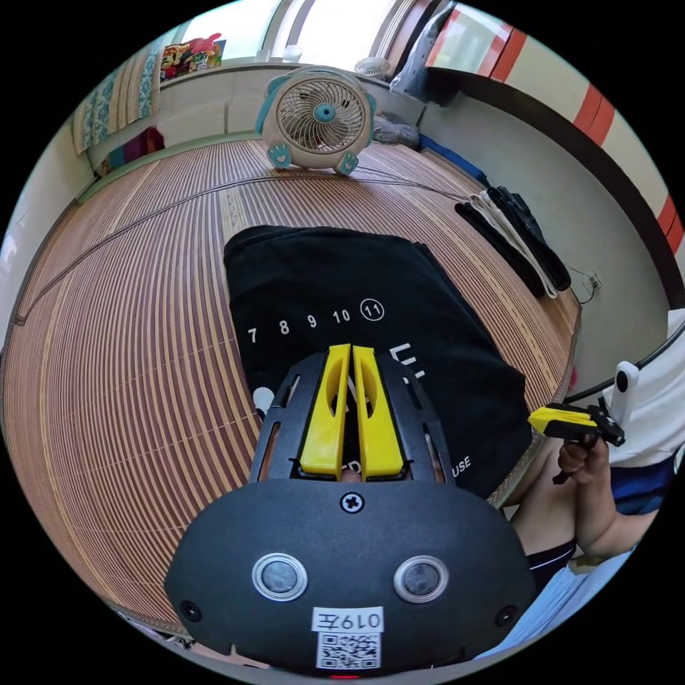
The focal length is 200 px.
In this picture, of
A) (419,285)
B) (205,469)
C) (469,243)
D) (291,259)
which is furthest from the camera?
(469,243)

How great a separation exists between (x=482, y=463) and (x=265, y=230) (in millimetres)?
432

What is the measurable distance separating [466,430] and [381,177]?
824 millimetres

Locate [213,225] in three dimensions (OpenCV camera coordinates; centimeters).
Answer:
(-26.1, -23.8, 29.7)

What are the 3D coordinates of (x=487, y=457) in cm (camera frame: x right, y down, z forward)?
(19.9, 15.5, 21.6)

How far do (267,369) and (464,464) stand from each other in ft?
0.874

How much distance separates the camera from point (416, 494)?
4.7 cm

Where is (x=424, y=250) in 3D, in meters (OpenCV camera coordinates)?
(0.157, -0.197, 0.360)

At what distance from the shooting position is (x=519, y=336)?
0.369 metres

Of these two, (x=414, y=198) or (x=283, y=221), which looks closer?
(x=283, y=221)

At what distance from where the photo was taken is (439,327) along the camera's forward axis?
0.921 ft

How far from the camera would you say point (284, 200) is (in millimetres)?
373

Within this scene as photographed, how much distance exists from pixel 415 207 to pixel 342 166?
10.70 inches

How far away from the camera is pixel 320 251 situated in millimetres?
253

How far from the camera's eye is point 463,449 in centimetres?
21.4

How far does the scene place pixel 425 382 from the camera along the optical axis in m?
0.244

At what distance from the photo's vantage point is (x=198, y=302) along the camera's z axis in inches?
8.95

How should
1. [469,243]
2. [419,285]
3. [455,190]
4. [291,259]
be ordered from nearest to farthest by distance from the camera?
1. [291,259]
2. [419,285]
3. [469,243]
4. [455,190]

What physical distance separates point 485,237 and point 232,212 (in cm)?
77.0

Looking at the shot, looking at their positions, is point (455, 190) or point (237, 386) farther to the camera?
point (455, 190)

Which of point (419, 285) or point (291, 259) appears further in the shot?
point (419, 285)

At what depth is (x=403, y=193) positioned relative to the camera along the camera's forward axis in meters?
0.543

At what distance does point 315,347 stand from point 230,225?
0.312 m
